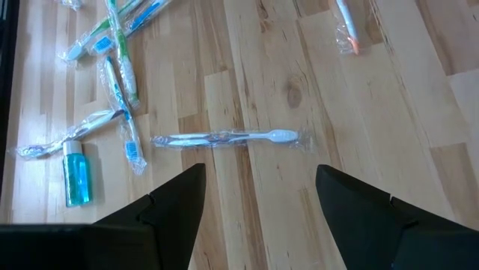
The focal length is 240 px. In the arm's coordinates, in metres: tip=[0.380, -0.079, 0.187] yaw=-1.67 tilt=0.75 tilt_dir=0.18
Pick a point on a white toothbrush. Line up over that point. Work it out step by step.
White toothbrush: at (280, 136)
Going straight down, the gripper lands at: (290, 208)
Error right in the picture ≈ -0.004 m
Error up in the picture ≈ 0.076 m
Picture right, in the arm's axes = (cos(yaw), sin(yaw)) = (cos(-1.67), sin(-1.67)) = (-0.099, -0.995)
Picture up, in the arm's axes = (-sin(yaw), cos(yaw)) = (0.995, -0.099)
Move = error right · picture right + error up · picture up = -0.004 · (-0.099, -0.995) + 0.076 · (0.995, -0.099) = (0.076, -0.004) m
Target = tip + move = (0.380, -0.079) + (0.076, -0.004) = (0.456, -0.083) m
Length of the move = √(0.076² + (-0.004)²) = 0.076 m
Lined up before the move (within 0.02 m)? 0.076 ≥ 0.02, so no
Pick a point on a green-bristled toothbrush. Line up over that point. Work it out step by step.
Green-bristled toothbrush: at (127, 72)
Going straight down, the gripper lands at: (290, 208)
Error right in the picture ≈ -0.216 m
Error up in the picture ≈ 0.195 m
Picture right, in the arm's axes = (cos(yaw), sin(yaw)) = (cos(-1.67), sin(-1.67)) = (-0.099, -0.995)
Picture up, in the arm's axes = (-sin(yaw), cos(yaw)) = (0.995, -0.099)
Move = error right · picture right + error up · picture up = -0.216 · (-0.099, -0.995) + 0.195 · (0.995, -0.099) = (0.215, 0.196) m
Target = tip + move = (0.380, -0.079) + (0.215, 0.196) = (0.595, 0.117) m
Length of the move = √(0.215² + 0.196²) = 0.291 m
Lined up before the move (within 0.02 m)? 0.291 ≥ 0.02, so no
